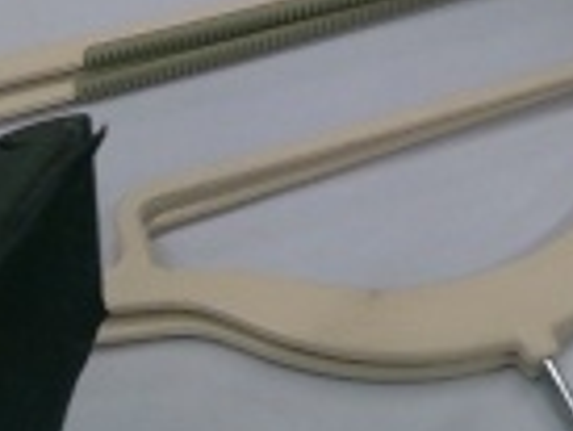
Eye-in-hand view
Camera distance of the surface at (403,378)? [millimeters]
~201 millimeters
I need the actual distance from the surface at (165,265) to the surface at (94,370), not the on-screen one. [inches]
~1.2 inches
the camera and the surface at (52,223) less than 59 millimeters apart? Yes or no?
no
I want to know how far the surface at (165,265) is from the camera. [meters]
~0.221 meters
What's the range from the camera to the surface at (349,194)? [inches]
~9.2 inches
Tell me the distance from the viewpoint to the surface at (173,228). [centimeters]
~22.8 centimeters
